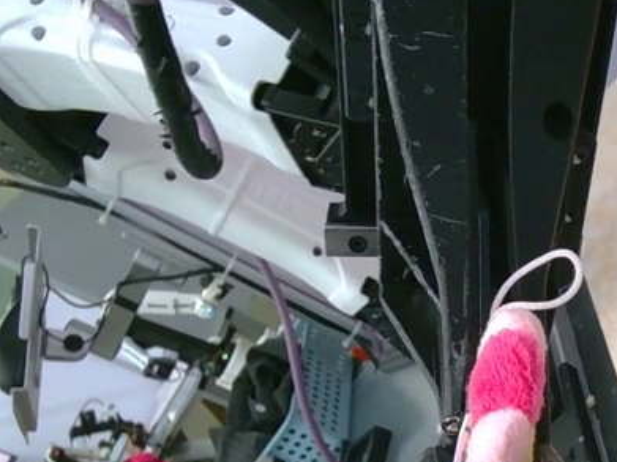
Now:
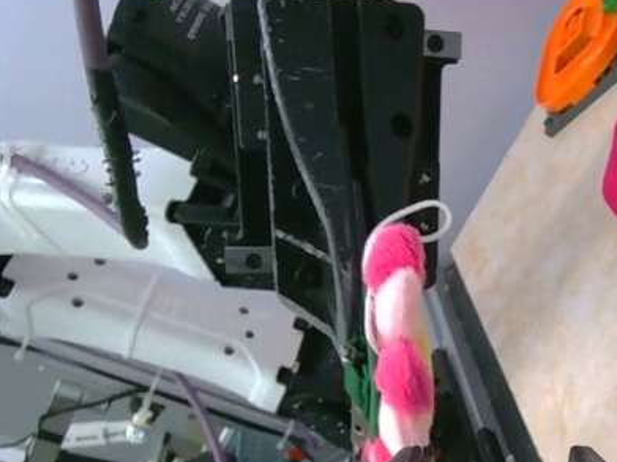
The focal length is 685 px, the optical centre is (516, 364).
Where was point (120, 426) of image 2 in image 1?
[190, 299]
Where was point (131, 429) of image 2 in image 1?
[200, 303]
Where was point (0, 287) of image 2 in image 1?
[94, 147]
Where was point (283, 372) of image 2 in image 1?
[368, 283]
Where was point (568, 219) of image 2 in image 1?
out of view
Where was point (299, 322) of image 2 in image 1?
hidden
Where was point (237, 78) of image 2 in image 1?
moved
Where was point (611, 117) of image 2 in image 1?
out of view
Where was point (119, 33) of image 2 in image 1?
out of view
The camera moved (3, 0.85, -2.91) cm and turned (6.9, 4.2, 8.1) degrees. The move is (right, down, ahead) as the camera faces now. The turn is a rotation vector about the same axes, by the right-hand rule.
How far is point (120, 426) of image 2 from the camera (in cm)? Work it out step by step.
Match in image 1: (190, 299)
Lens distortion: small
Without the rotation = (190, 299) rotated by (-6.9, -4.2, -8.1) degrees = (126, 433)
Parallax in y = 433 - 426 = 7 px, too small to triangulate
Depth by eye ≈ 133.8 cm
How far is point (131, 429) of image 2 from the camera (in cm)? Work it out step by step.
Match in image 1: (200, 303)
Lens distortion: small
Without the rotation = (200, 303) rotated by (-6.9, -4.2, -8.1) degrees = (137, 435)
Parallax in x = 137 - 131 = 6 px, too small to triangulate
Depth by eye ≈ 134.8 cm
